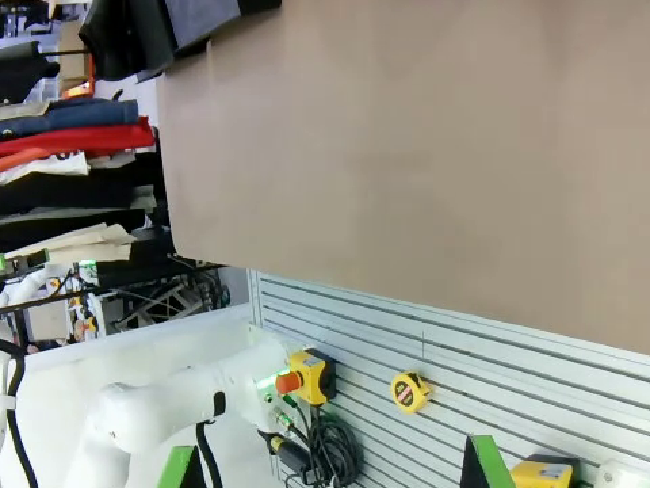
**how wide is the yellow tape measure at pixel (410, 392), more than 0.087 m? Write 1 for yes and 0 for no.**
0

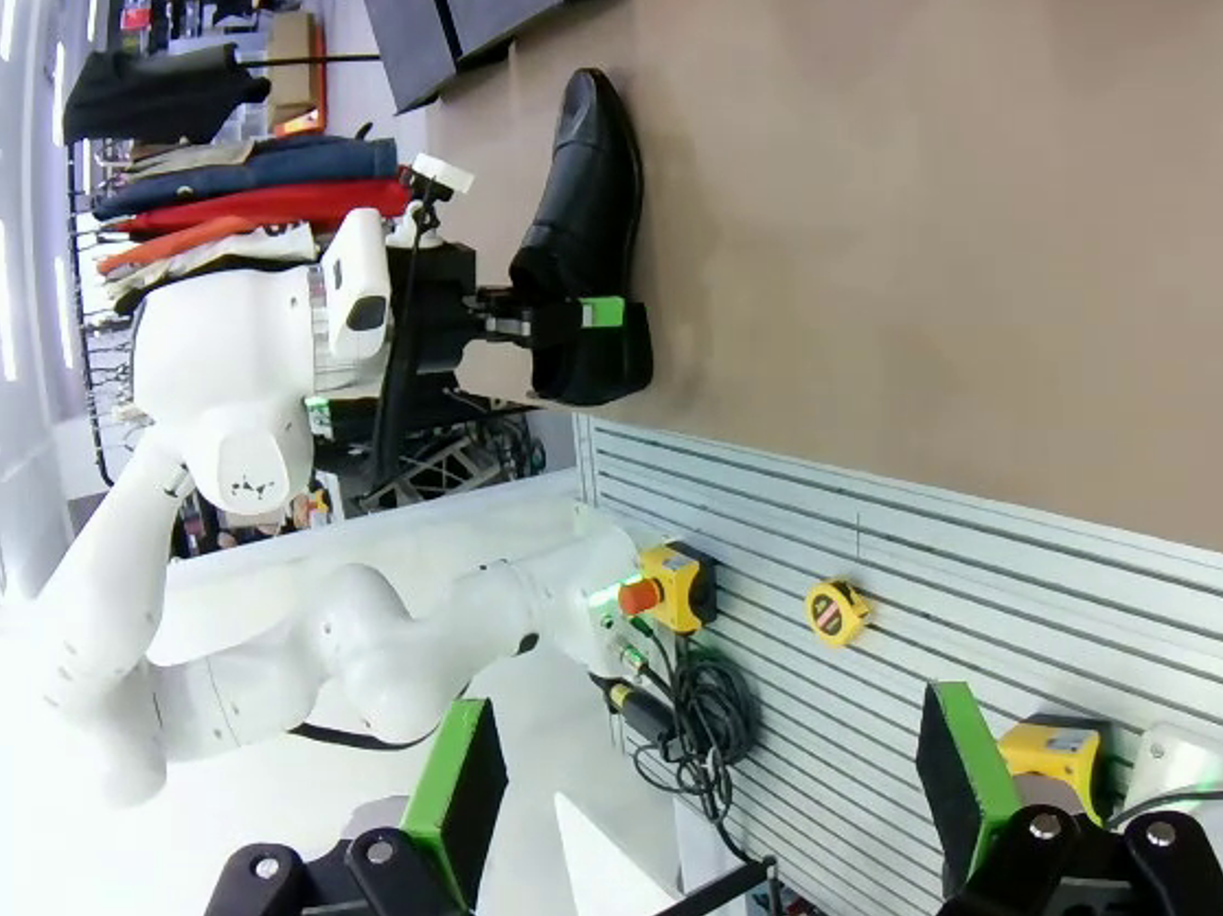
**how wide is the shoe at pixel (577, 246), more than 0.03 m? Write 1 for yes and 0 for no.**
1

